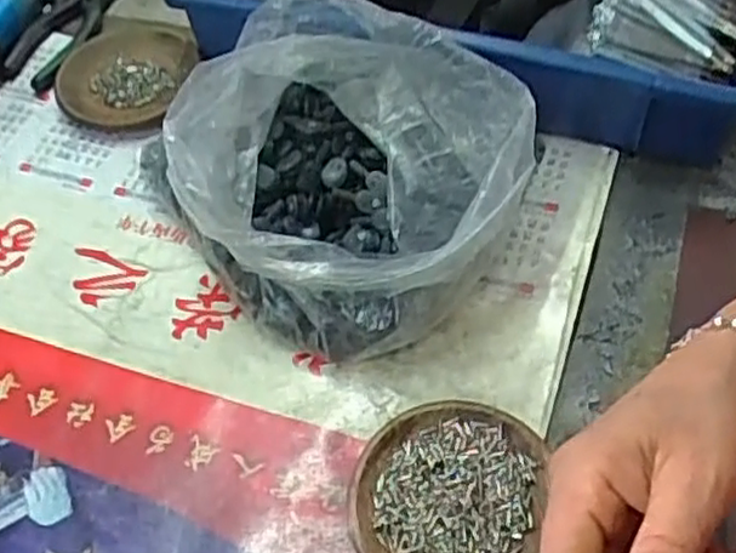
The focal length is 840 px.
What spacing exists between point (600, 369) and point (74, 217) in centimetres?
36.5

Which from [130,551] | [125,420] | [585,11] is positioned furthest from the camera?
[585,11]

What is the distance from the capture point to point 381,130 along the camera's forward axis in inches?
21.34

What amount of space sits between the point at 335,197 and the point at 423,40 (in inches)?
4.35

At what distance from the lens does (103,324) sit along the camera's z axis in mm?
534

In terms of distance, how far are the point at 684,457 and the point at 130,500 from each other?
0.977 ft

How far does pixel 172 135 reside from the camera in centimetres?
48.5

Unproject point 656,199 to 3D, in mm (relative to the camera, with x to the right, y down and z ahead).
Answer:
(193, -51, 570)

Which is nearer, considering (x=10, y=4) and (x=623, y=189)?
(x=623, y=189)

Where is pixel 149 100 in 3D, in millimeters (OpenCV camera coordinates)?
(-169, -136, 647)

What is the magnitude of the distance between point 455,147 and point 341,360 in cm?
15.0

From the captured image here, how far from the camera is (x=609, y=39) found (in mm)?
557

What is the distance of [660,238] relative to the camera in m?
0.552

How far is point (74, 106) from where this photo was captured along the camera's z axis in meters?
0.634

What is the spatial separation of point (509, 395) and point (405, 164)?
0.152 m

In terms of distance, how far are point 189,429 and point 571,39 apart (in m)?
0.420

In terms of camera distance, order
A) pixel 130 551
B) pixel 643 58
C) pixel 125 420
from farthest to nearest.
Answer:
pixel 643 58 > pixel 125 420 > pixel 130 551

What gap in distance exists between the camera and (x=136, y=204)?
1.937ft

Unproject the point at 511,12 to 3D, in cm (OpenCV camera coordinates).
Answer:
(10.6, -19.5, 62.9)

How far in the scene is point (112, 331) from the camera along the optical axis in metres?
0.530

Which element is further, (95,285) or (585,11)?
(585,11)

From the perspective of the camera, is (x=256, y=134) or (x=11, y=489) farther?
(x=256, y=134)

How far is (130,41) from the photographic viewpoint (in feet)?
2.267
